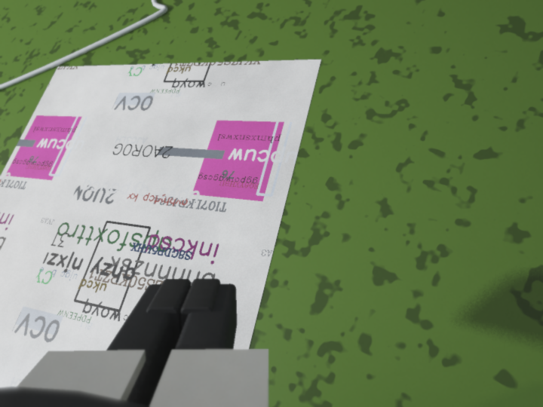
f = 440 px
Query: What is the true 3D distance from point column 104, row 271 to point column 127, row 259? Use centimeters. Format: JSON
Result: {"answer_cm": 1.5}
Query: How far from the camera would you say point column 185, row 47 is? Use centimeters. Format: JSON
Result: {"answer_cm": 30.4}
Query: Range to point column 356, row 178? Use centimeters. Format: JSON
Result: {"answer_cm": 22.1}
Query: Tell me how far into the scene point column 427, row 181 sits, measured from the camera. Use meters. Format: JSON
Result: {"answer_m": 0.209}
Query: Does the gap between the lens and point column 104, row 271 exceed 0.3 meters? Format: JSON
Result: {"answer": false}
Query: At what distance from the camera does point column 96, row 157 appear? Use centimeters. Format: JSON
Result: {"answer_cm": 28.3}
